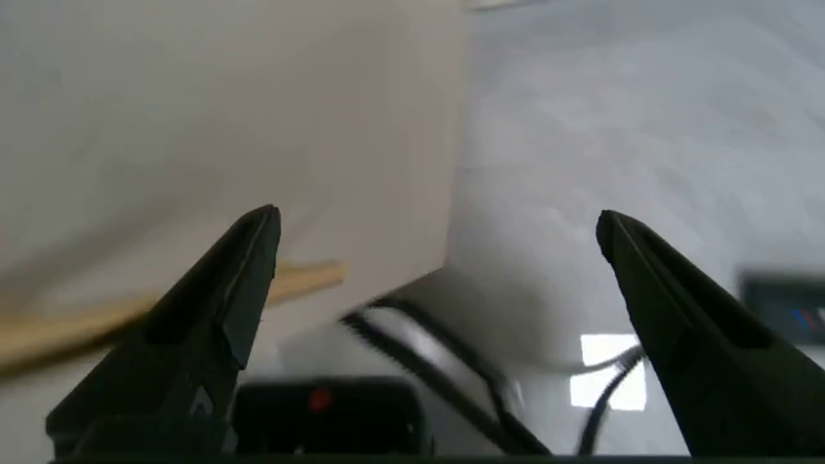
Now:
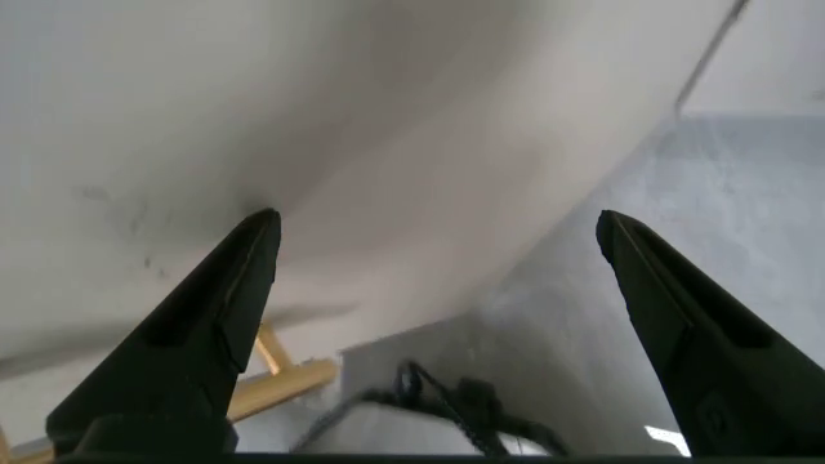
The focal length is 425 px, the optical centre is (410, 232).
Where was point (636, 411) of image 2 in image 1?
[497, 280]
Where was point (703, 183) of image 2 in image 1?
[517, 71]
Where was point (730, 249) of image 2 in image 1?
[547, 125]
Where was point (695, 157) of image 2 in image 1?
[507, 50]
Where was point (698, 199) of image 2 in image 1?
[516, 86]
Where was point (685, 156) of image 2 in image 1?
[498, 50]
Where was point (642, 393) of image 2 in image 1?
[499, 263]
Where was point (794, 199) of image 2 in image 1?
[587, 71]
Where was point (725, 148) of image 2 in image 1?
[528, 37]
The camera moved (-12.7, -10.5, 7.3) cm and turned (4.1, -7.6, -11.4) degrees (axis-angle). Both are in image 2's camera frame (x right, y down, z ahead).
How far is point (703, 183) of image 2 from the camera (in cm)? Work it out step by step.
In image 1: (517, 71)
Lens distortion: small
Corrected for the turn = (517, 71) rotated by (-4.1, 7.6, 11.4) degrees = (604, 128)
Disparity in x = 604 - 703 = -99 px
Pixels from centre = 604 - 410 = 194 px
Depth = (focal length · move right - pixels from centre · move ahead) / disparity = (425 · (-12.7) - 194 · 7.3) / (-99) = (-5397.5 - 1416.2) / (-99) = -6813.7 / (-99) = 68.8 cm
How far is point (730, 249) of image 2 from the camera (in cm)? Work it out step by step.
In image 1: (547, 125)
Lens distortion: small
Corrected for the turn = (547, 125) rotated by (-4.1, 7.6, 11.4) degrees = (626, 188)
Disparity in x = 626 - 730 = -104 px
Pixels from centre = 626 - 410 = 216 px
Depth = (focal length · move right - pixels from centre · move ahead) / disparity = (425 · (-12.7) - 216 · 7.3) / (-104) = (-5397.5 - 1576.8) / (-104) = -6974.3 / (-104) = 67.1 cm
